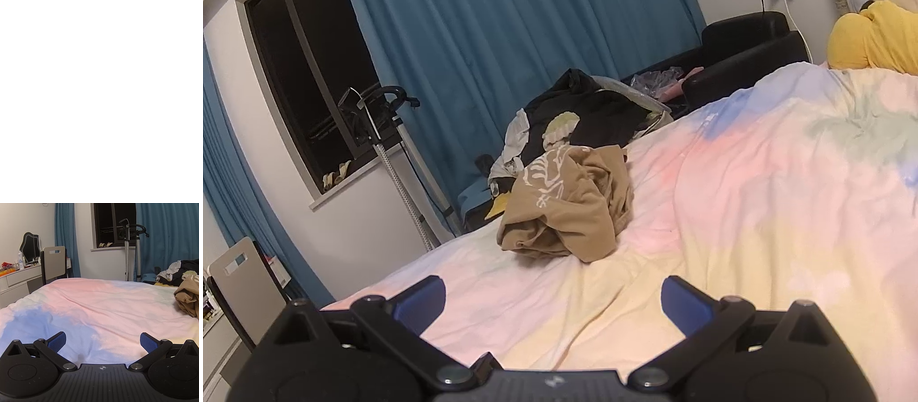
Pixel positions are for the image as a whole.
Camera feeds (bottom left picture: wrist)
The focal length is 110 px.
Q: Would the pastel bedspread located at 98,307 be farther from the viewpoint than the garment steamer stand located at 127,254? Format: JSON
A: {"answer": false}
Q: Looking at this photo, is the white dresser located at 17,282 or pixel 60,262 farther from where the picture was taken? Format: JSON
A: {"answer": "pixel 60,262"}
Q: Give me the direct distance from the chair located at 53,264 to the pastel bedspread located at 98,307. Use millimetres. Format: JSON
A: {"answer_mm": 1012}
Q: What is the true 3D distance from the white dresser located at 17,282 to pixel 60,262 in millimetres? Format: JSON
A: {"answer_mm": 543}
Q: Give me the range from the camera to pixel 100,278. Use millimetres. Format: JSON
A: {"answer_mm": 1770}
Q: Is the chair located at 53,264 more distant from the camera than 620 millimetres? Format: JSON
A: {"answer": true}
